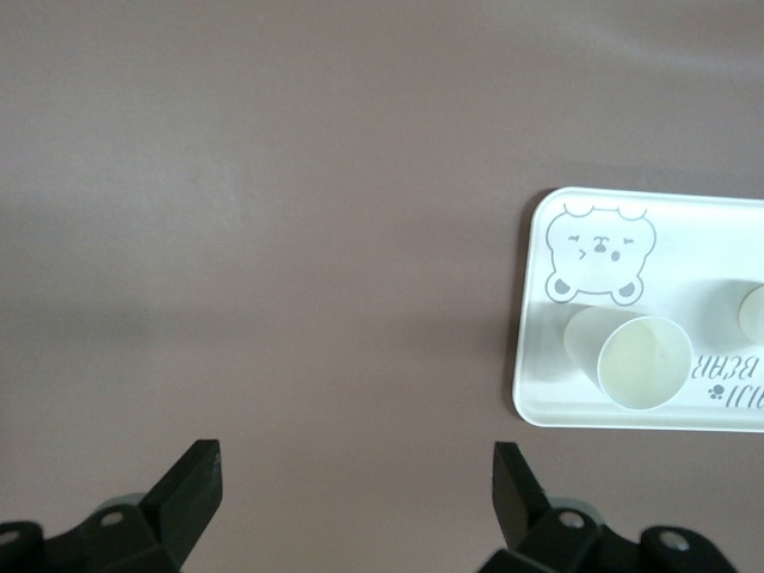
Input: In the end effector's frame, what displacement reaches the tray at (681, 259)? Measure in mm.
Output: right: 283 mm, up: 69 mm and forward: 268 mm
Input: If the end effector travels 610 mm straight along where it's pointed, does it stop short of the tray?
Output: nope
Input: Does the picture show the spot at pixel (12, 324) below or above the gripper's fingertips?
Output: above
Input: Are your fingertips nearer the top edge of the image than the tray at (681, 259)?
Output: nope
